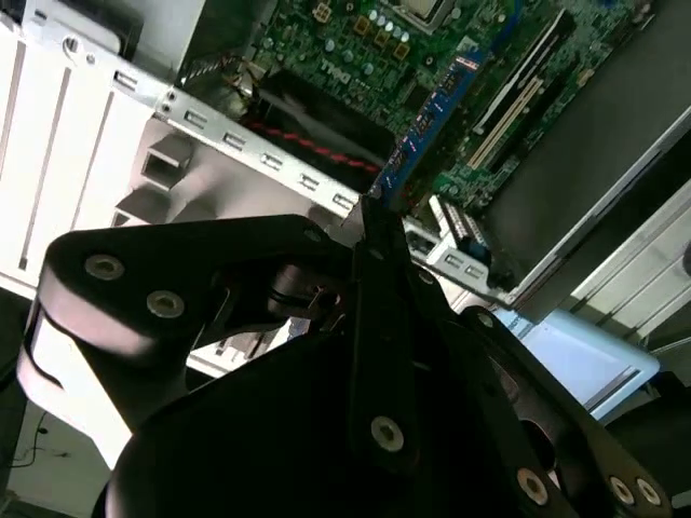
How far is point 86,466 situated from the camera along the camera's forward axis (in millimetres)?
1788

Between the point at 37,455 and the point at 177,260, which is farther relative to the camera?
the point at 37,455

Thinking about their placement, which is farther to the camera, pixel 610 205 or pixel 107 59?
pixel 610 205

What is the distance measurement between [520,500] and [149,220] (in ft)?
1.298

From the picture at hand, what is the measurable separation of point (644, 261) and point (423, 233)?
0.334 metres

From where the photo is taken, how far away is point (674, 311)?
0.475 m

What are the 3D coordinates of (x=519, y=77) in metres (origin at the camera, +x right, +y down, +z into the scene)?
(0.117, -0.119, 0.282)

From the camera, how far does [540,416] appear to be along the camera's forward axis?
0.100 meters

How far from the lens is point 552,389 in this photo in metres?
0.102

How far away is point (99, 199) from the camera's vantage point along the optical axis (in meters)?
0.429

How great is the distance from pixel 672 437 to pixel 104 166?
4.413 ft

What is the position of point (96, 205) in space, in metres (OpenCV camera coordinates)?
(-0.252, -0.051, 0.432)

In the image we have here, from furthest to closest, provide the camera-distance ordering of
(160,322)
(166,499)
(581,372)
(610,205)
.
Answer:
(581,372)
(610,205)
(160,322)
(166,499)

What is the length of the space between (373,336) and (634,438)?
1.303 meters

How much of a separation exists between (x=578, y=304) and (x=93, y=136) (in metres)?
0.530

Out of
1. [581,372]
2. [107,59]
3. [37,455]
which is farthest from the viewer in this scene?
[37,455]

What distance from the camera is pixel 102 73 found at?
210 mm

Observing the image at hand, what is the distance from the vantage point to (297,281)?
0.108 m

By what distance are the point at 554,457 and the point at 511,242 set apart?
0.266m

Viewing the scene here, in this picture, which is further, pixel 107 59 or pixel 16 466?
pixel 16 466

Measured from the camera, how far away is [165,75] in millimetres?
221

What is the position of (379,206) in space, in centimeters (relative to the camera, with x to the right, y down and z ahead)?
(1.3, -1.8, 15.6)

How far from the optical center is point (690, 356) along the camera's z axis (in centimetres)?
134.8
